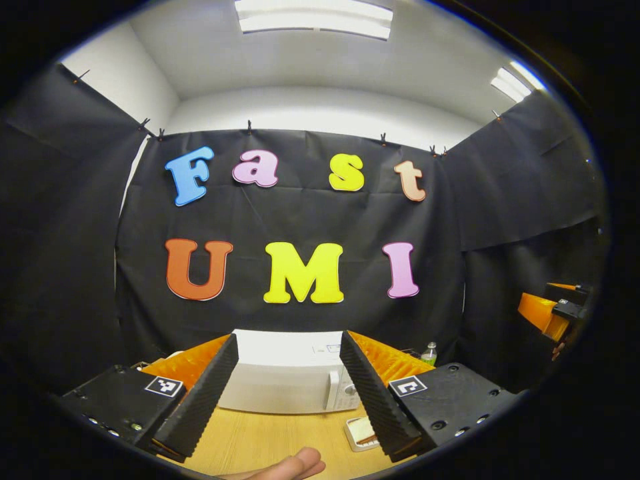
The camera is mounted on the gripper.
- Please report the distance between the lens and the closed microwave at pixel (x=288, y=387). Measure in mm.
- about 375 mm
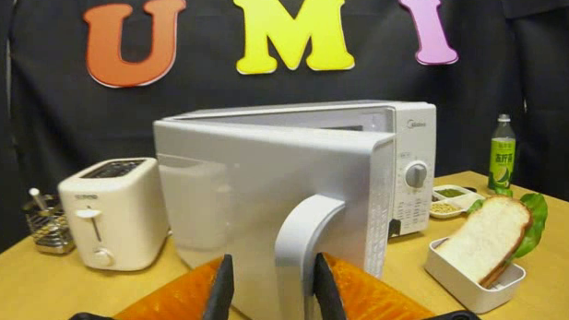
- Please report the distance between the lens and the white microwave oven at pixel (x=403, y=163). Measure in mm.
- about 395 mm
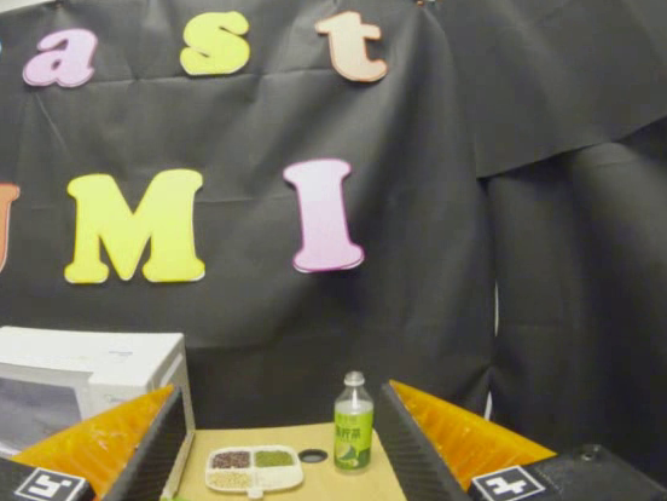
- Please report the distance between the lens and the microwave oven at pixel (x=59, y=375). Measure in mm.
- about 429 mm
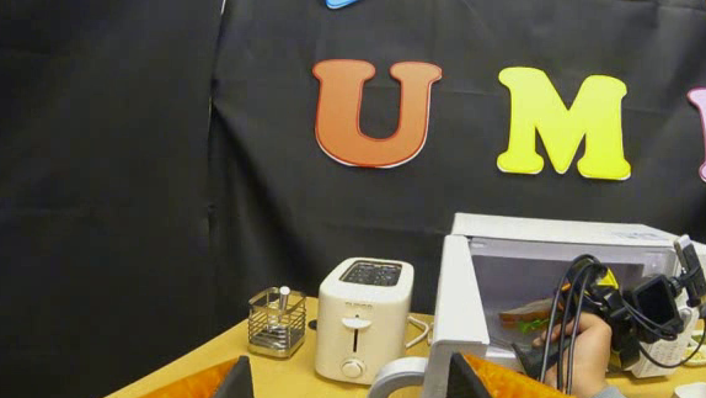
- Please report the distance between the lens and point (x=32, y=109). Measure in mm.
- about 532 mm
